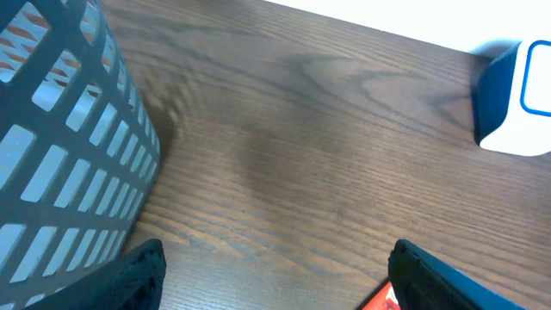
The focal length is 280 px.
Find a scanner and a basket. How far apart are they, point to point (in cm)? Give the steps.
Scanner: pixel (515, 102), depth: about 31.6 cm
Basket: pixel (60, 147), depth: about 12.9 cm
Difference across the image: about 37.6 cm
Depth difference = 31.6 - 12.9 = 18.7 cm
Total distance = sqrt(difference across the image^2 + depth difference^2) = sqrt(37.6^2 + 18.7^2) = 42.0 cm
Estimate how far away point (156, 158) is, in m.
0.274
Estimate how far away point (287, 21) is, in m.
0.408
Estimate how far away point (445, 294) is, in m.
0.066
